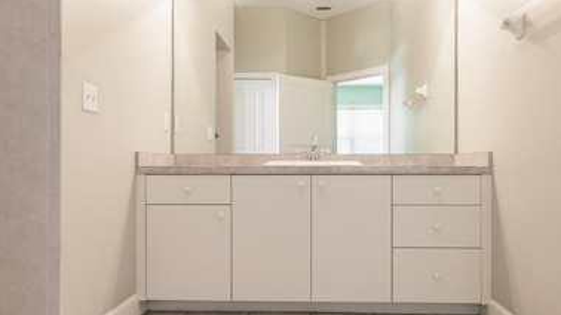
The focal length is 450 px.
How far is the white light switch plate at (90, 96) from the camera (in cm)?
170.4
